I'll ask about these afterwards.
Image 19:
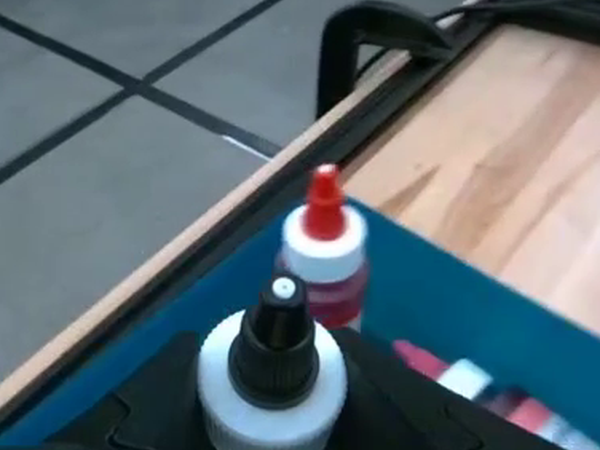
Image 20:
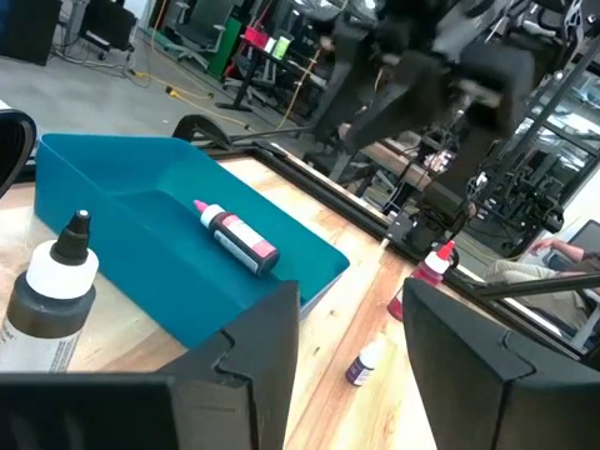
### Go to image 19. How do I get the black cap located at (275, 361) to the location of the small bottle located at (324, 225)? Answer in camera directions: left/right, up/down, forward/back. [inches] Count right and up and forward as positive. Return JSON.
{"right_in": 1, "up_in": 1, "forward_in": 4}

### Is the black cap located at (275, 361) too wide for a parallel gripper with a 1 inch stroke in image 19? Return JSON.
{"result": false}

